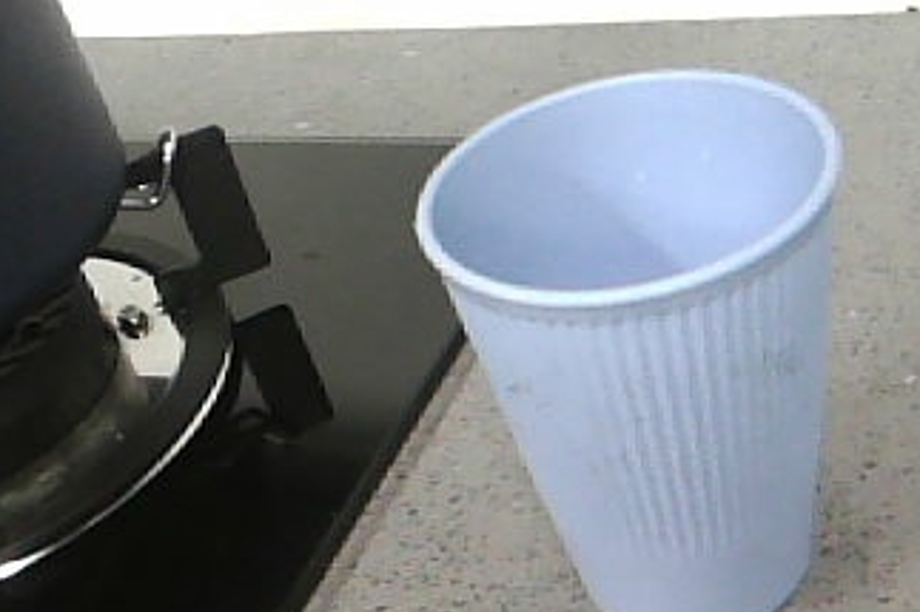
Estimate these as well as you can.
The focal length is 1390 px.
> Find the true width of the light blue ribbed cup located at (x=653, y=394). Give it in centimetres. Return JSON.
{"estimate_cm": 7.2}
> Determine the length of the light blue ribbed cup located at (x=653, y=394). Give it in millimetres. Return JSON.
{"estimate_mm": 118}
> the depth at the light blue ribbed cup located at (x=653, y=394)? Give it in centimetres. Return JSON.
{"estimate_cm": 25.7}
